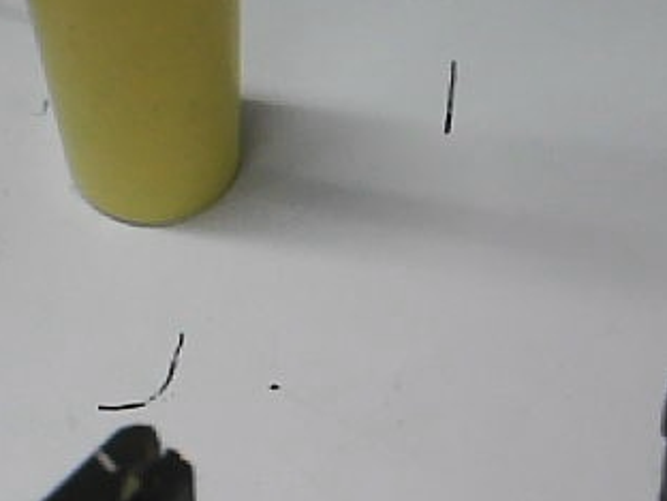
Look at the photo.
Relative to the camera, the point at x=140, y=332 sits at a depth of 366 millimetres.
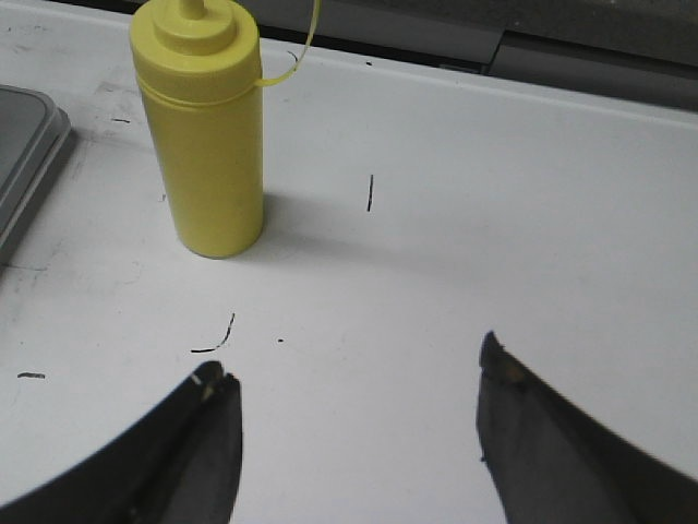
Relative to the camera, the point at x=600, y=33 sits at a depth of 466 millimetres.
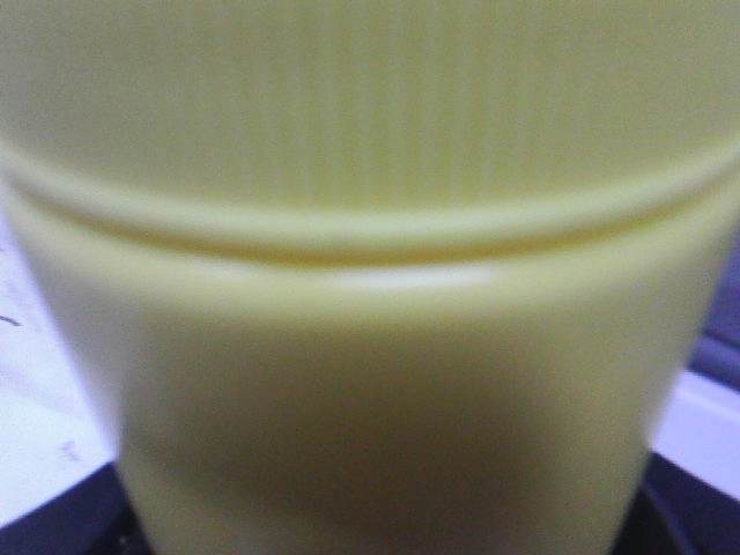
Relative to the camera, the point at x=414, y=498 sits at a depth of 63 millimetres.
